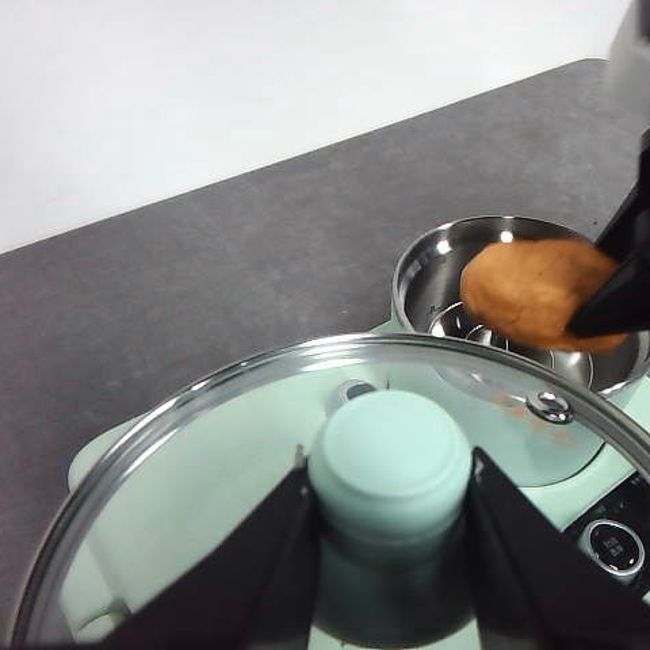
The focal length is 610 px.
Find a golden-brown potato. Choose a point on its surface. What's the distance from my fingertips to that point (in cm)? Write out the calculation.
Where the fingertips would meet: pixel (396, 473), depth: about 12.3 cm
Golden-brown potato: pixel (524, 290), depth: about 33.6 cm
Forward = object depth - fingertip depth = 33.6 - 12.3 = 21.3 cm
Right of the fingertips: about 7.2 cm
Down from the fingertips: about -4.9 cm
Straight-line distance = sqrt(forward^2 + right^2 + down^2) = sqrt(21.3^2 + 7.2^2 + (-4.9)^2) = 23.0 cm
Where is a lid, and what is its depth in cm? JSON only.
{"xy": [396, 542], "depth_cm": 10.1}
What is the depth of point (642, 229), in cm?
31.0
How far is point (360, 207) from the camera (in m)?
0.655
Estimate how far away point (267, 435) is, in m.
0.349
